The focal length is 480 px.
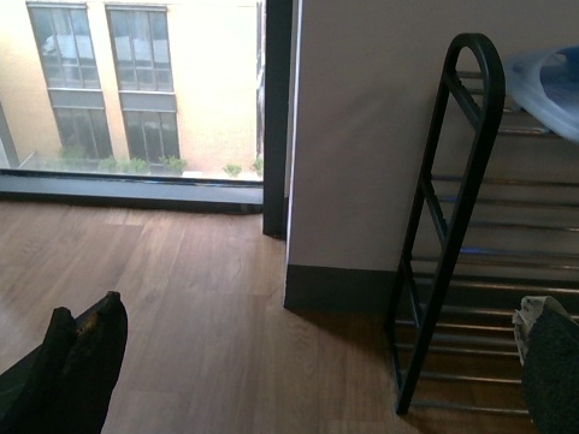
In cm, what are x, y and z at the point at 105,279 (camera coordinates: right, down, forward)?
(-33.6, 11.4, 86.7)

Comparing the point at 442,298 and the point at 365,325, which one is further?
the point at 365,325

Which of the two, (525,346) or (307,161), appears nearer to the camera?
(525,346)

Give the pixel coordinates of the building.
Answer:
(105,45)

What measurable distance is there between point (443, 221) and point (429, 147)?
10.4cm

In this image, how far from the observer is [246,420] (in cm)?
64.4

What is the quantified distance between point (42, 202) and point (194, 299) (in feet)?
1.593

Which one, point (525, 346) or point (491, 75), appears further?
point (491, 75)

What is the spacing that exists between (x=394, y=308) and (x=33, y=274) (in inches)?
25.35

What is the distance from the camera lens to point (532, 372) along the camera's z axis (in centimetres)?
9.4

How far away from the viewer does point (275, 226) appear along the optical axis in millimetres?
920

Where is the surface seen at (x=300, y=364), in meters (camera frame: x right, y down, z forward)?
(0.016, 0.221, 0.721)

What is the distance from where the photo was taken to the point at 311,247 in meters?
0.709

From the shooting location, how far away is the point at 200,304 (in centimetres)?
82.4

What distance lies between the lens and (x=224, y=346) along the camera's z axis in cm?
74.6

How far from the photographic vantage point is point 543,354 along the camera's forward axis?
9.0 centimetres

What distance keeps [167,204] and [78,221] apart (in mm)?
190

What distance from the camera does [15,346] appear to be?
733 mm
